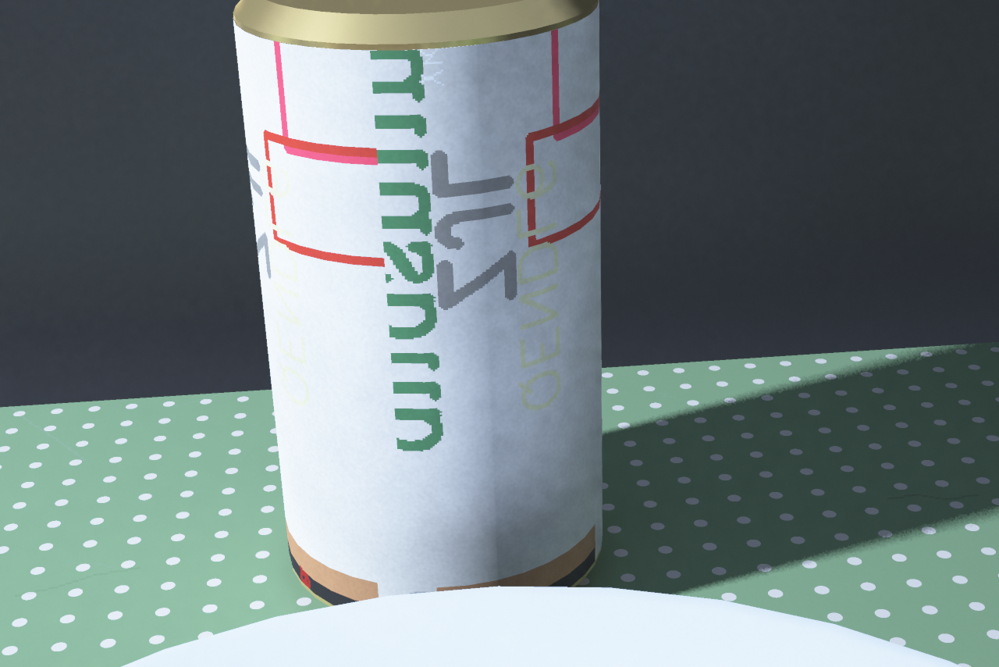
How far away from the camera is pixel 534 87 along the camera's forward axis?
260 millimetres

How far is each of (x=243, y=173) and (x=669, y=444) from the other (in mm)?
142

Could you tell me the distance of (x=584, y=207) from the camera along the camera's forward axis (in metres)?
0.28

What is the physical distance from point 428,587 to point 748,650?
64 millimetres

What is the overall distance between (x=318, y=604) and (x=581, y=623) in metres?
0.07

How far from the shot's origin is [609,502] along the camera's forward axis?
0.35 meters

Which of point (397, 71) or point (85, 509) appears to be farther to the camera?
point (85, 509)

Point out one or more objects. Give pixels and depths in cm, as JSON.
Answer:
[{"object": "can", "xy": [430, 287], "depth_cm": 26.8}]

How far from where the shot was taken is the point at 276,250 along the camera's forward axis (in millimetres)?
279

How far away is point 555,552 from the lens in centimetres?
30.0

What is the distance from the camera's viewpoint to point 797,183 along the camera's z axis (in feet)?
1.44

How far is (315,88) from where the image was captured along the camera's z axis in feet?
0.84

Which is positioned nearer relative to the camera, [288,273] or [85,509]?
[288,273]

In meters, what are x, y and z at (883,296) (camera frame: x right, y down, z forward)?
(0.113, -0.011, 0.455)

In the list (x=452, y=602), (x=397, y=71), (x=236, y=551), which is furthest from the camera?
(x=236, y=551)

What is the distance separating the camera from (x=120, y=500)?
0.35 metres

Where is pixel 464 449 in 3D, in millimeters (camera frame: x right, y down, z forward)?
(-6, 21, 281)

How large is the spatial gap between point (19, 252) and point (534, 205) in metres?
0.21
